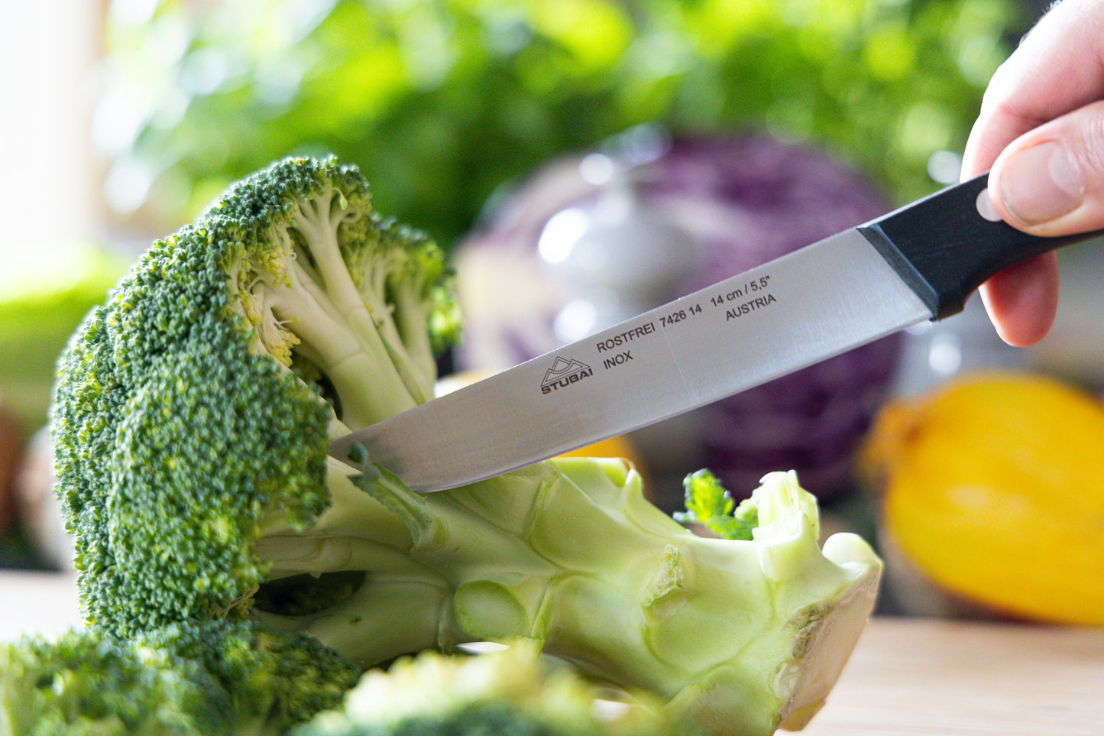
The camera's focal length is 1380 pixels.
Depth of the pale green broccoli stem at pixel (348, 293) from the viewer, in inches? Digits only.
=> 12.5
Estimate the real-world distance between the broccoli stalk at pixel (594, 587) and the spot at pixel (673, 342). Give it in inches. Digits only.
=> 2.3
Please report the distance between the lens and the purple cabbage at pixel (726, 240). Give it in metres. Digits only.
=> 0.574
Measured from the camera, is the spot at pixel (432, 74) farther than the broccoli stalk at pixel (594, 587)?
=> yes
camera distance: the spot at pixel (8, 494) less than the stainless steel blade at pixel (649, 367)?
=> no
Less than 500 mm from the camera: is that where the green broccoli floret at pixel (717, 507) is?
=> yes
